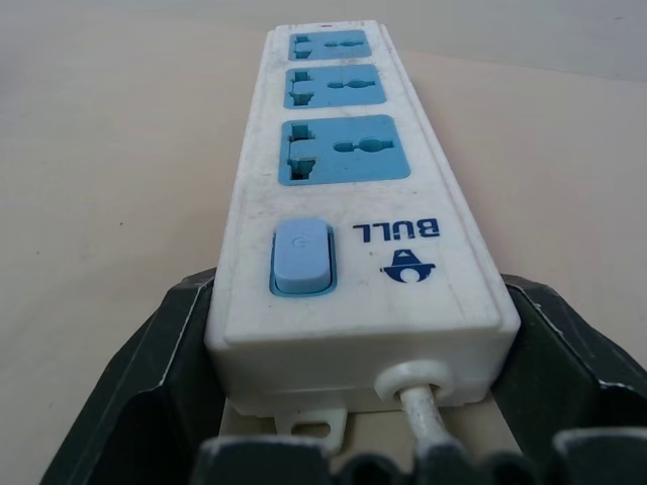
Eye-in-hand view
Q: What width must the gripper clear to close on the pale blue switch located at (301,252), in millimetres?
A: 10 millimetres
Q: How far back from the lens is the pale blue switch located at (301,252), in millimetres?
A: 76 millimetres
